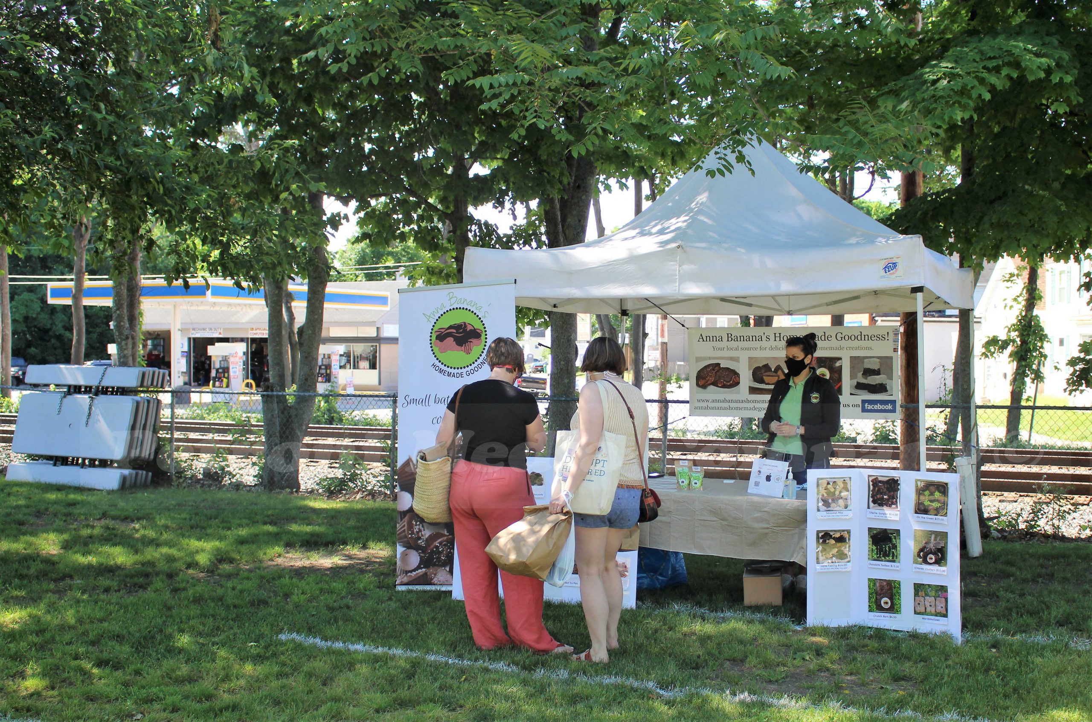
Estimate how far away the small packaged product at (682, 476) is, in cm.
621.9
